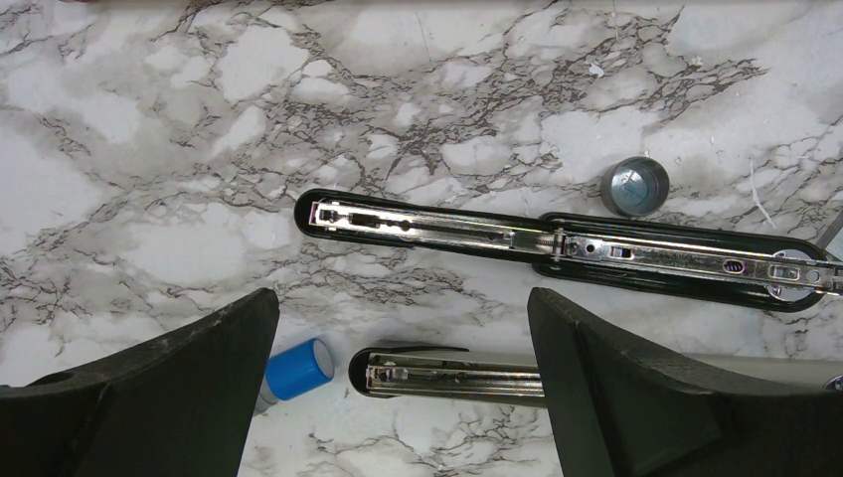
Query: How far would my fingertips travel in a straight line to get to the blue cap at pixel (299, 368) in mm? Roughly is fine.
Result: 122 millimeters
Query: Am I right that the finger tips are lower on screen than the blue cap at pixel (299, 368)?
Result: no
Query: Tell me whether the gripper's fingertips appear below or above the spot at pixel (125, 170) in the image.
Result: below
